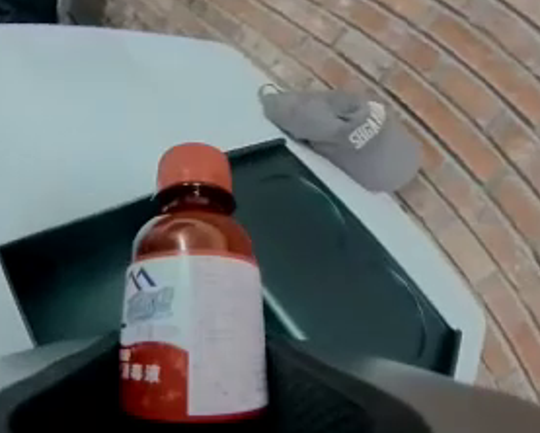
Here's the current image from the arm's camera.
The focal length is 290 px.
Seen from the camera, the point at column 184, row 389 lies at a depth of 8.2 cm.
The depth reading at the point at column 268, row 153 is 26.2 cm.
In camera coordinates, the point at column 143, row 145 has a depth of 30.0 cm.
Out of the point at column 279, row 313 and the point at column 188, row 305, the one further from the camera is the point at column 279, row 313.
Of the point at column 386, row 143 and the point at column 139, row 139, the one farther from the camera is the point at column 386, row 143.
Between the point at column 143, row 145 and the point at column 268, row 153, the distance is 14.6 cm.
